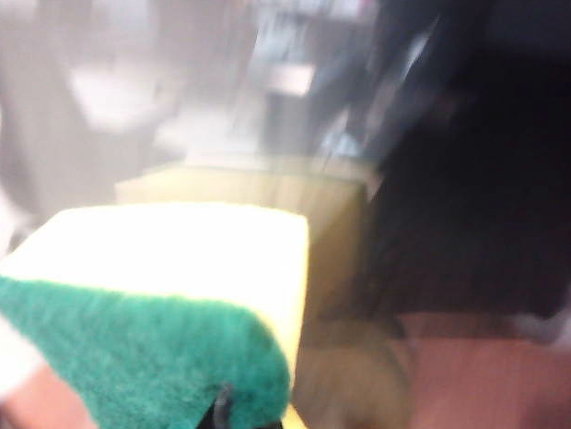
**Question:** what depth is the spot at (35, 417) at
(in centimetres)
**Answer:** ~47.4 cm

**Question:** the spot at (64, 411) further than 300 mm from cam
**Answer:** Yes

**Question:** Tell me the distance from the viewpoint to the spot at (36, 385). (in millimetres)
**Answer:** ~506 mm

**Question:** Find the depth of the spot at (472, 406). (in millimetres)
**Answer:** ~529 mm

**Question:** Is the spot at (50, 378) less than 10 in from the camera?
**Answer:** No

